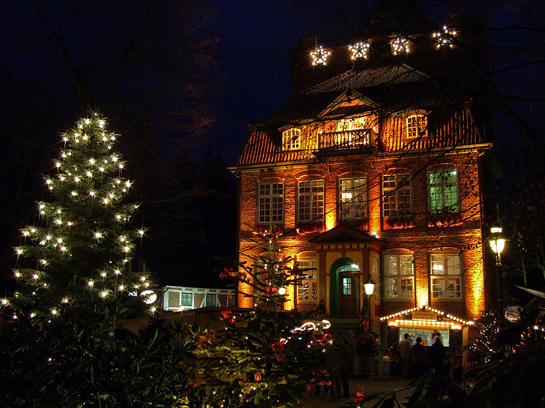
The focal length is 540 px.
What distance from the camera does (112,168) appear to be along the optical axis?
1529cm

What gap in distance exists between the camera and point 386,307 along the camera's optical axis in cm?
2383

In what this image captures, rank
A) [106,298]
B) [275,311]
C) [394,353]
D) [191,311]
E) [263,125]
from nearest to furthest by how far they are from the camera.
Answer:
[263,125] < [275,311] < [191,311] < [106,298] < [394,353]

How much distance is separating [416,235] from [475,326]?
4656 mm

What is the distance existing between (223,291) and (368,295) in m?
16.3

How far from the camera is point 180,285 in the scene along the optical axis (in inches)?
1223

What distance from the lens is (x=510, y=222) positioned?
22.6 feet

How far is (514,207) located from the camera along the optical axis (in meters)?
6.86

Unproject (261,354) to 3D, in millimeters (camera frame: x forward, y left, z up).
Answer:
(6605, 139, -1851)

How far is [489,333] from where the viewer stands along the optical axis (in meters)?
13.5

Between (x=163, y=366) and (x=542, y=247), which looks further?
(x=542, y=247)

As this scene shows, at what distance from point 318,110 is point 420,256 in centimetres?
1612

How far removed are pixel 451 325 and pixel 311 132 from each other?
629 inches

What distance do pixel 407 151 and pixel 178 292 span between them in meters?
26.7

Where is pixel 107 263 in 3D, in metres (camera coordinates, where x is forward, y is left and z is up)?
(14.89, 4.59, -1.66)

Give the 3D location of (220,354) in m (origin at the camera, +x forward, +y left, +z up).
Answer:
(6.96, 0.68, -1.95)

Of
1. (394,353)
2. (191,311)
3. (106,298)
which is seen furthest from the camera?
(394,353)

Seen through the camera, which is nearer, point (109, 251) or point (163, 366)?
point (163, 366)

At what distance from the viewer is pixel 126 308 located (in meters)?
3.89

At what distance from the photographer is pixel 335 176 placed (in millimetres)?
24925

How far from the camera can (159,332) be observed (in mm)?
3312

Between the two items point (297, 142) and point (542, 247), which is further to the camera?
point (542, 247)

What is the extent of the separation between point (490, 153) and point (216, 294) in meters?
28.3
